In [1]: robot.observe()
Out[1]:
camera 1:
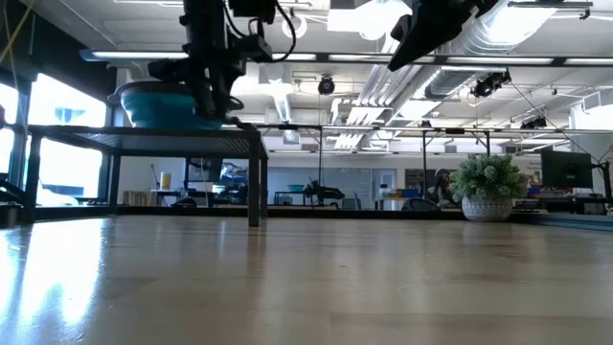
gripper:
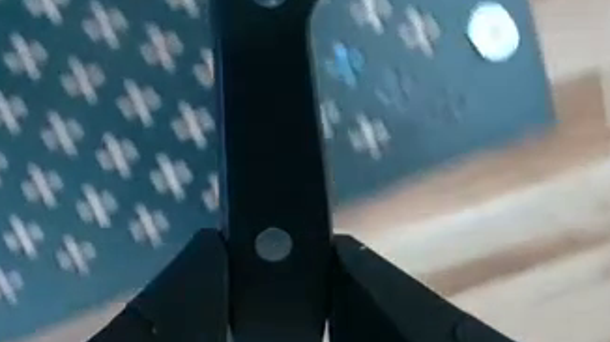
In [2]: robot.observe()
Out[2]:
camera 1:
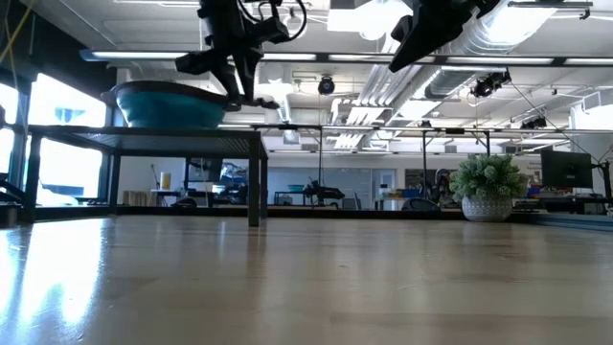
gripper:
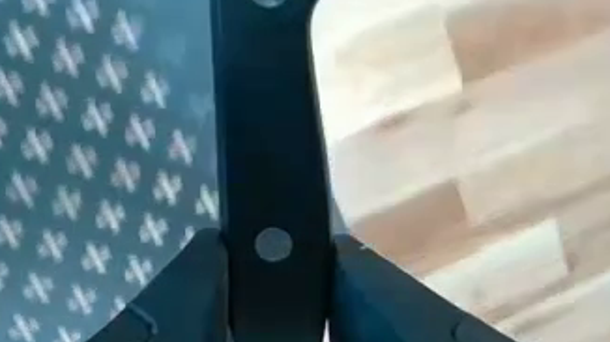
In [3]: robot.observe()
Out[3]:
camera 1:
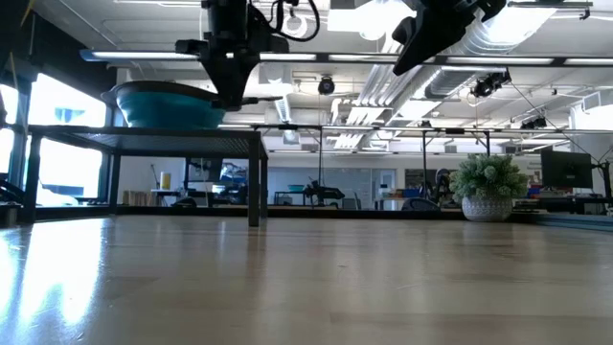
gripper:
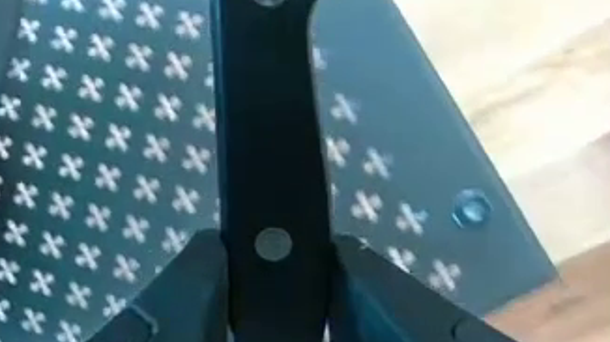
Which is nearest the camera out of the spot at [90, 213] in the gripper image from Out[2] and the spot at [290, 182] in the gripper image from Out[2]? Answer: The spot at [290, 182] in the gripper image from Out[2]
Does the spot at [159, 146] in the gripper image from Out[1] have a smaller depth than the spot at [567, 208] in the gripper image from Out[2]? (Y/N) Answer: Y
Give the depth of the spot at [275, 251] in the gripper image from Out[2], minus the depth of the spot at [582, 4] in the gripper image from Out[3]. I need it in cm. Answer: -18.7 centimeters
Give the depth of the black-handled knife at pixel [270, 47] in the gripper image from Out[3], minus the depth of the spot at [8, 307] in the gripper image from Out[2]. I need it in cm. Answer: -5.0 centimeters
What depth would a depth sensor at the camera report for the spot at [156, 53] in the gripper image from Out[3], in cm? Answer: Roughly 15.5 centimeters
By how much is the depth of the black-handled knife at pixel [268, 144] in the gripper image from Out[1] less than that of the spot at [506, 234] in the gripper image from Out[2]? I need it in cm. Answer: 25.5 centimeters
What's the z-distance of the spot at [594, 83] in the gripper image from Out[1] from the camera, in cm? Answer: Roughly 28.7 centimeters
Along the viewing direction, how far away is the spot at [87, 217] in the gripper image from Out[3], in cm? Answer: Roughly 15.6 centimeters
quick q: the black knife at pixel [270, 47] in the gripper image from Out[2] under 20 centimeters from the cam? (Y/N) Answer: Y
